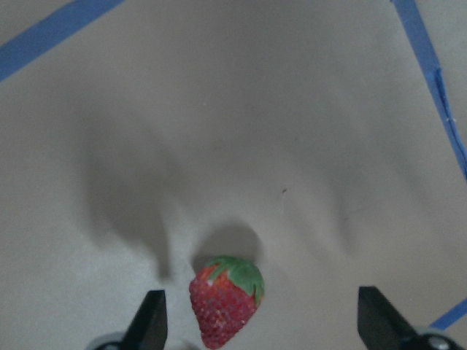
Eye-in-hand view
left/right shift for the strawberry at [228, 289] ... Left by 15 mm
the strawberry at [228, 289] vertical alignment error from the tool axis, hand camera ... Up by 12 mm
